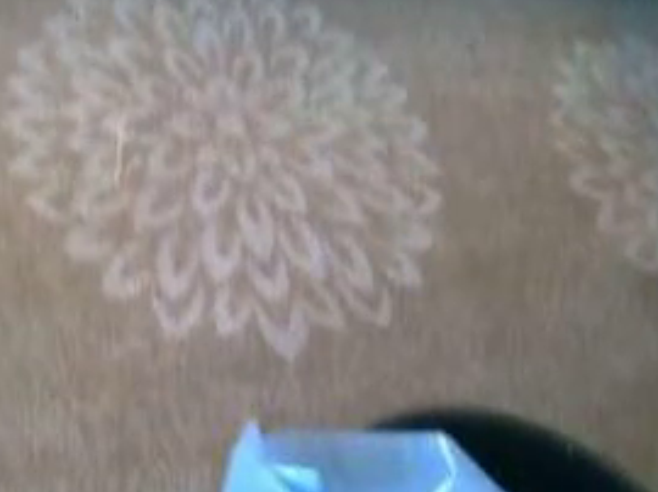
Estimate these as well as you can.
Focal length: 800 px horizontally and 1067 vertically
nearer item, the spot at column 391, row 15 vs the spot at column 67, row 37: The spot at column 67, row 37
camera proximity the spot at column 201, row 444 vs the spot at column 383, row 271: The spot at column 201, row 444
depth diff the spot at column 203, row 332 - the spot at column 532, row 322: -12.0 cm
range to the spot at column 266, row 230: 74.9 cm
